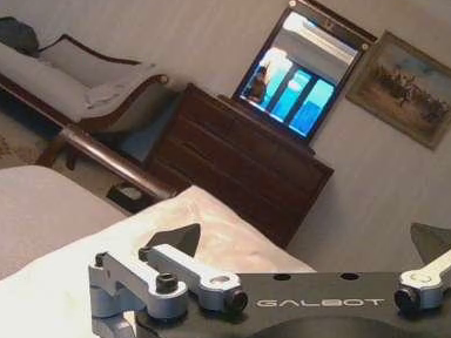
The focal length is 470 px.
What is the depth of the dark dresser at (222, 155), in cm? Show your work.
True size ≈ 110.0 cm
Edges: (168, 125), (310, 205)
Size in the image = sqrt((310 - 168)^2 + (205 - 125)^2) = 163 px
Distance from the camera = focal length * true size / size in the image = 470 * 110.0 / 163 = 317.2 cm
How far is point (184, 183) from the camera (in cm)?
313.3
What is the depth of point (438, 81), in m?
3.534
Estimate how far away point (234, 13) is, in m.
3.604
